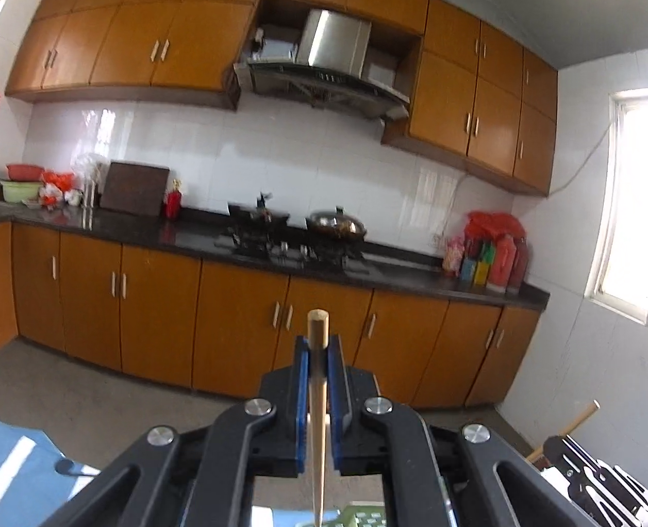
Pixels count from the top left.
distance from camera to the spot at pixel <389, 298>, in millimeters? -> I'd estimate 1410 millimeters.
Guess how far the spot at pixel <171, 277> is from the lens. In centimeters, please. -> The camera is 123.2 centimeters from the spot at pixel <171, 277>.
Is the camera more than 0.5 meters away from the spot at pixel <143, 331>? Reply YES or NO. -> YES
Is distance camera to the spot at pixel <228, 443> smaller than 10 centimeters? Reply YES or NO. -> YES
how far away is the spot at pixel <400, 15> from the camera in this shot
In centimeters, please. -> The camera is 129.4 centimeters from the spot at pixel <400, 15>.
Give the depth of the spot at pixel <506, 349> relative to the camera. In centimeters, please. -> Maybe 160.9 centimeters.
